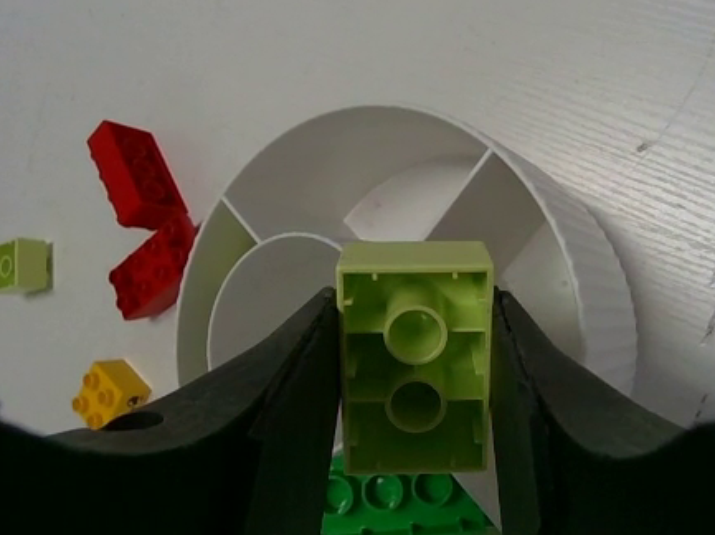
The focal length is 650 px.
Question: Using only one horizontal arrow key, which one, left or right, walks a crosshair from the square light green lego at [22, 261] onto the small red lego at [132, 167]?
Answer: Right

Question: If something is placed just left of the small red lego at [132, 167] in the picture, is it on the side of the small red lego at [132, 167] that faces the square light green lego at [22, 261]?
Answer: Yes

